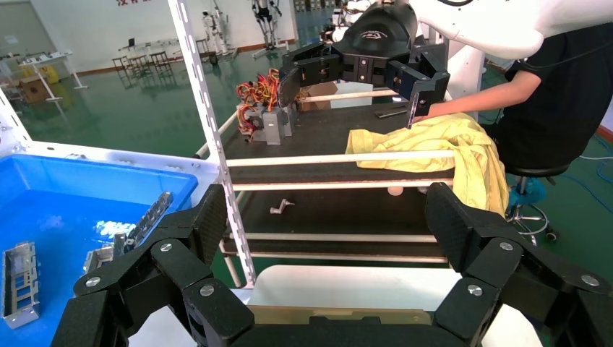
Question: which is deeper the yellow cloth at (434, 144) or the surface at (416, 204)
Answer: the surface at (416, 204)

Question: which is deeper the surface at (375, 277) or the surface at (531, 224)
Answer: the surface at (531, 224)

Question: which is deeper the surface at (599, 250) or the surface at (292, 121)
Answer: the surface at (599, 250)

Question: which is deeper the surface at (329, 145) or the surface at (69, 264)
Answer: the surface at (329, 145)

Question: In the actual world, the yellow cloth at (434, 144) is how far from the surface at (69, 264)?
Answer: 1.13 metres

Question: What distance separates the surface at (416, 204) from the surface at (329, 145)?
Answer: 0.57 metres

